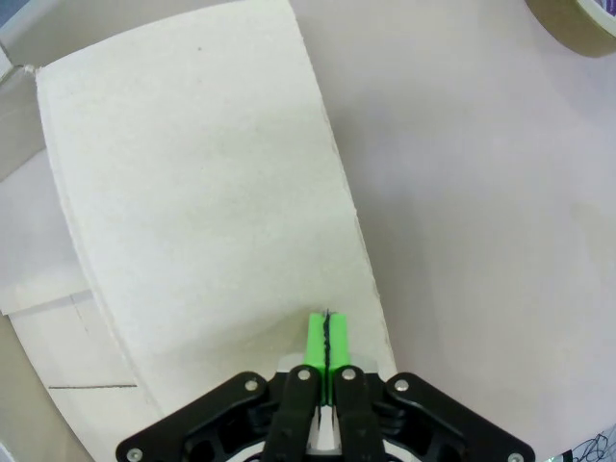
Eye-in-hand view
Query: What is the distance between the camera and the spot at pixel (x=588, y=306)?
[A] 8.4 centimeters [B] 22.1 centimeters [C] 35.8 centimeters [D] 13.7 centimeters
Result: [B]
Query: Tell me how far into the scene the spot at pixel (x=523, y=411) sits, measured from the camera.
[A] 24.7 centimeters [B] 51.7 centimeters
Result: [A]
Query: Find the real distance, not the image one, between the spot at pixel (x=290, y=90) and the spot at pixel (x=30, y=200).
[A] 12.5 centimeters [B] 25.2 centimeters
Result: [B]
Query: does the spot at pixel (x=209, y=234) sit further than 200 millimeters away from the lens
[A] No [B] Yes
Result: [A]
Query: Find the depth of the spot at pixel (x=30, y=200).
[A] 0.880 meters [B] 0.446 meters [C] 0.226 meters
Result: [C]
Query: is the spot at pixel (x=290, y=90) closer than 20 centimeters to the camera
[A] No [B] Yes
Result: [B]
